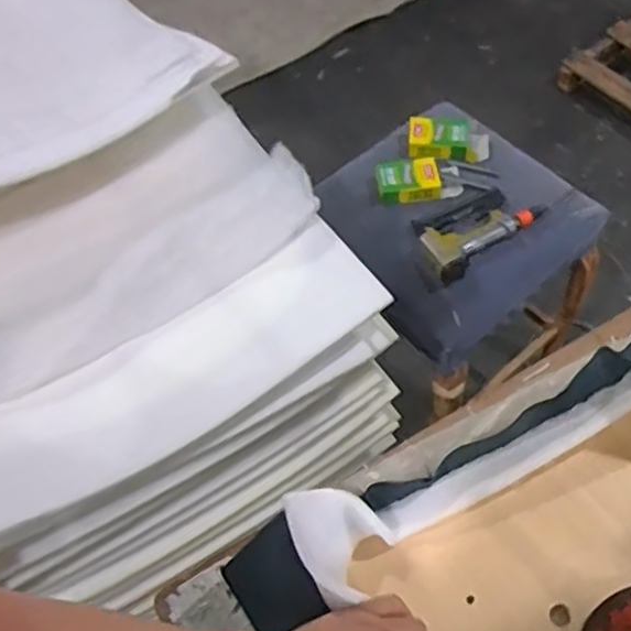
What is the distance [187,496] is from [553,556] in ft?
1.76

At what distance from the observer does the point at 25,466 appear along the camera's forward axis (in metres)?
0.79

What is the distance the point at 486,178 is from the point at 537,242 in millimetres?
166

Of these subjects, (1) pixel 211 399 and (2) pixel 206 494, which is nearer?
(1) pixel 211 399

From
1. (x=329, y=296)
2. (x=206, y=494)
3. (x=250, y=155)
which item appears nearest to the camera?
(x=329, y=296)

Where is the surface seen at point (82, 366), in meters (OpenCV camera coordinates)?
(-0.266, 0.061, 0.884)

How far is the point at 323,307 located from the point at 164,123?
33.8 centimetres

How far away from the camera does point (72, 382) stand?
0.87m

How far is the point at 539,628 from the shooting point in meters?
0.56

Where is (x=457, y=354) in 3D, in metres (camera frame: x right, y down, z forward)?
(0.249, 0.067, 1.244)

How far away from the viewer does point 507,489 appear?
2.058ft

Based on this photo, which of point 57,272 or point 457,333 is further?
point 457,333

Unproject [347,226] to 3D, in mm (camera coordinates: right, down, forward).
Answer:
(63, -166, 1379)

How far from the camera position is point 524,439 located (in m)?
0.65

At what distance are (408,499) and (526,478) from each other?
11.0cm

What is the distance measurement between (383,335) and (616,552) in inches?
18.34

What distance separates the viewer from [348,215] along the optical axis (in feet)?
4.50

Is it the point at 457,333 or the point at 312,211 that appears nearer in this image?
the point at 312,211

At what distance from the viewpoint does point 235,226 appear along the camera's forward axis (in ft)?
3.10

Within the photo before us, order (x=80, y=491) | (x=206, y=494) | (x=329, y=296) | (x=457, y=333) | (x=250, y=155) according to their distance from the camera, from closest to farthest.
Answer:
(x=80, y=491) < (x=329, y=296) < (x=206, y=494) < (x=250, y=155) < (x=457, y=333)

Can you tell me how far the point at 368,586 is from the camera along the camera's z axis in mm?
608

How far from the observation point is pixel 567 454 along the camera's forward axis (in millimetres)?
632

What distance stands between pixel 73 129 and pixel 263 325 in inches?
13.54
